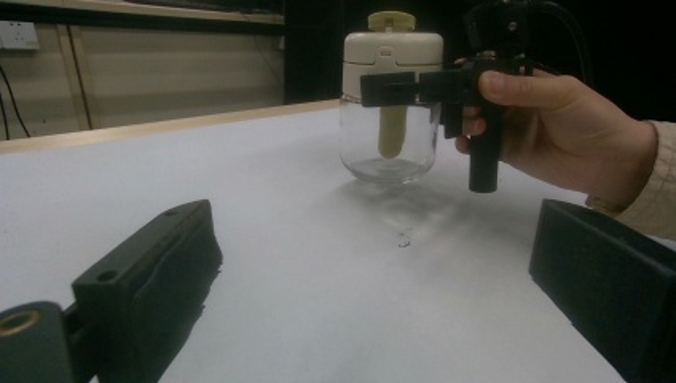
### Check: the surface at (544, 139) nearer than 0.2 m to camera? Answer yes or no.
no

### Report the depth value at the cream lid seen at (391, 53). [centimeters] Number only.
24.9

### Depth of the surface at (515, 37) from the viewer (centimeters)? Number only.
23.8

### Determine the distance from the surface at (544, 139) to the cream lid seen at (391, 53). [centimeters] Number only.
13.1

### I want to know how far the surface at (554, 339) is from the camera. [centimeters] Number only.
20.2

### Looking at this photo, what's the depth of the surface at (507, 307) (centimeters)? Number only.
22.1

